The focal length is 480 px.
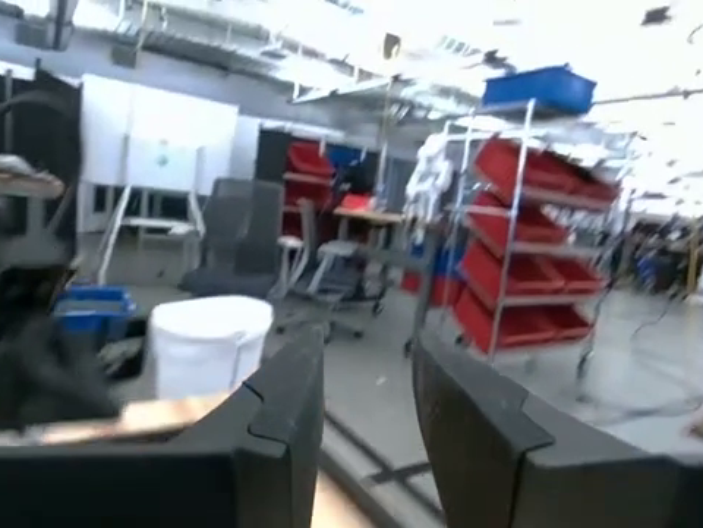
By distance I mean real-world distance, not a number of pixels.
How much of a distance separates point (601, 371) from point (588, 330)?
447 mm

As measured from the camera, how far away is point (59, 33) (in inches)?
172.84

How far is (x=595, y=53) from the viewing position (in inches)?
156.90

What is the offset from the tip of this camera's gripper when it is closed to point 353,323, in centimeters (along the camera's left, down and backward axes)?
(-0.7, 47.4, -385.5)

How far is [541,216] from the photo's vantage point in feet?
9.84

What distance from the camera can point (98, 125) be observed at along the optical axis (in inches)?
146.61

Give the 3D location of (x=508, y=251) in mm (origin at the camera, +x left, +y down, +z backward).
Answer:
(-902, -71, -2791)

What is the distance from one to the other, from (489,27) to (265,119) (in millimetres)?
2443

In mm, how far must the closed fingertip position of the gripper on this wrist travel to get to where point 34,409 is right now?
264

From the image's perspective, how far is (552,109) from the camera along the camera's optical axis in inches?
105.72

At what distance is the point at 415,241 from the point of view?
11.606 ft

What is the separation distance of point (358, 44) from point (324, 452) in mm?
4885

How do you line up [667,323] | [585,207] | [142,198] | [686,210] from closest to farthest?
[585,207] → [142,198] → [686,210] → [667,323]

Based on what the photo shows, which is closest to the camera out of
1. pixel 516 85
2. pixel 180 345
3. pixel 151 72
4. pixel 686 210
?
pixel 180 345

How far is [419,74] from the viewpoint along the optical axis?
4999 mm

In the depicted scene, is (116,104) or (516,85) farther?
(116,104)

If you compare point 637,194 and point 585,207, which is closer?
point 585,207

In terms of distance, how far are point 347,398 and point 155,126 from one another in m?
2.84

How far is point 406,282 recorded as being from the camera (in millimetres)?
3672

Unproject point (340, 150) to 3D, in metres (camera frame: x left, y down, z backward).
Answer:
(0.114, -1.099, -4.622)

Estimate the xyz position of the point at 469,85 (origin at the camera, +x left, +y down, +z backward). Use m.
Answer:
(-1.245, -1.893, -5.134)

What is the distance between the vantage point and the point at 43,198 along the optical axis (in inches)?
81.89

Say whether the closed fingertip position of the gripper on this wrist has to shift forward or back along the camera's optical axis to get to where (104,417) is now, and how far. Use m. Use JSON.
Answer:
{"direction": "forward", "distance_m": 0.164}

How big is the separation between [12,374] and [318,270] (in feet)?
10.61

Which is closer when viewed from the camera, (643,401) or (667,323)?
(643,401)

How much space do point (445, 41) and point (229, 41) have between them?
2.18 metres

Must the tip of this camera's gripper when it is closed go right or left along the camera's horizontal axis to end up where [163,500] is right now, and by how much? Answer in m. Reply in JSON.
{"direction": "left", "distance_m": 0.019}
